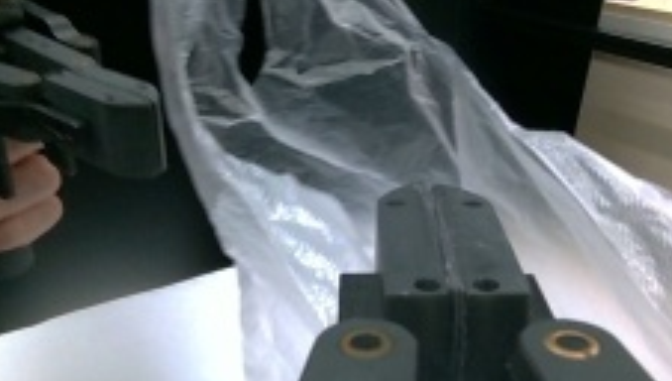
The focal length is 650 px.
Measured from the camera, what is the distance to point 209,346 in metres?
0.549

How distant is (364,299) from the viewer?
0.301ft

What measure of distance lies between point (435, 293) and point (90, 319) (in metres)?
0.569

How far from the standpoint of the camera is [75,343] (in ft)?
1.829

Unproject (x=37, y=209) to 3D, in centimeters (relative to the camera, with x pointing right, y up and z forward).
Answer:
(-12.3, -0.8, 27.2)

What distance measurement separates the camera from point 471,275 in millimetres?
84

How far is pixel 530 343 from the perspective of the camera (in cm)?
6.8

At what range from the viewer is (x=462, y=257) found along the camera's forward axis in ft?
0.294

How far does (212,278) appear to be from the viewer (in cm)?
64.9

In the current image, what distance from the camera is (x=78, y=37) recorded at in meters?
0.246

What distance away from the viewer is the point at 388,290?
0.273ft

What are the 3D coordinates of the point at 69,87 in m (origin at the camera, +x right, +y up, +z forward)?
(-0.080, 0.031, 0.198)

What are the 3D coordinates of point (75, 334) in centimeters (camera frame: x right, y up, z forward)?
(-22.5, -12.5, 56.9)
